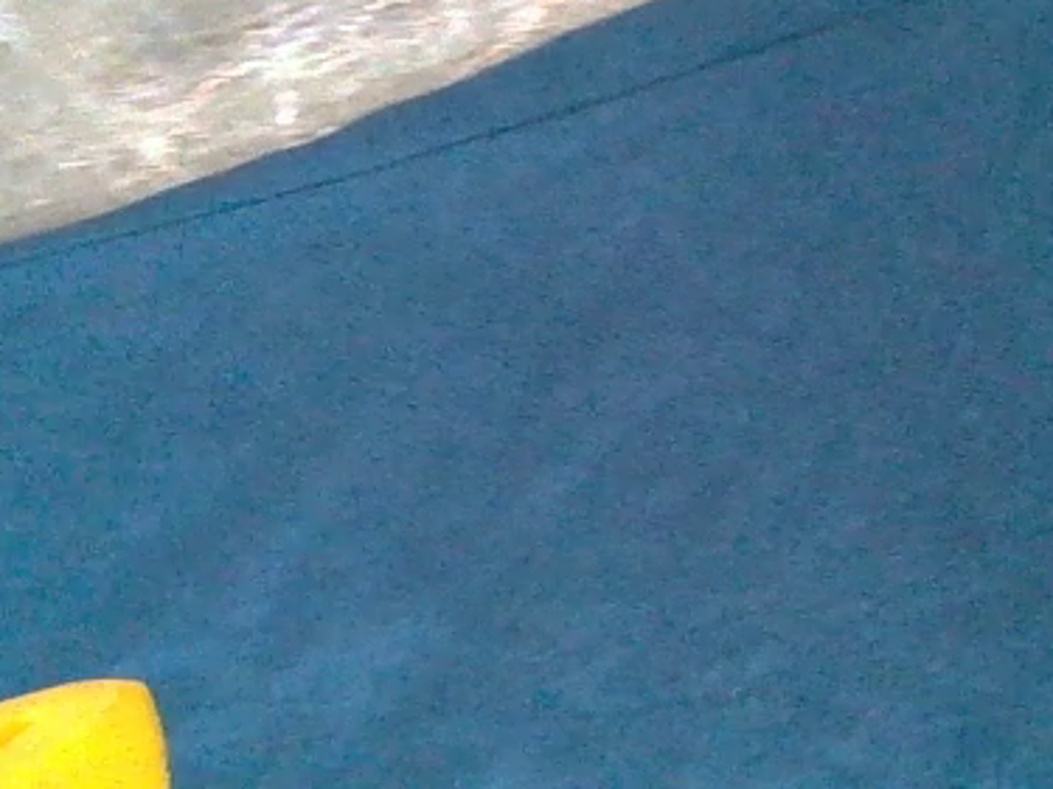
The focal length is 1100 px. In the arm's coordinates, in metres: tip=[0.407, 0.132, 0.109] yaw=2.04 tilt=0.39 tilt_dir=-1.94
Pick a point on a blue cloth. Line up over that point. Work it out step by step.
Blue cloth: at (664, 495)
Spot straight below the gripper: (802, 449)
Gap right in the image ≈ -0.023 m
Gap up in the image ≈ -0.011 m
Image right, in the arm's axes = (cos(yaw), sin(yaw)) = (cos(2.04), sin(2.04)) = (-0.452, 0.892)
Image up, in the arm's axes = (-sin(yaw), cos(yaw)) = (-0.892, -0.452)
Move = gap right × image right + gap up × image up = -0.023 × (-0.452, 0.892) + (-0.011) × (-0.892, -0.452) = (0.020, -0.016) m
Goal = tip + move = (0.407, 0.132) + (0.020, -0.016) = (0.427, 0.116) m
Length of the move = √(0.020² + (-0.016)²) = 0.026 m
Lined up to begin with (within 0.02 m)? 0.026 ≥ 0.02, so no
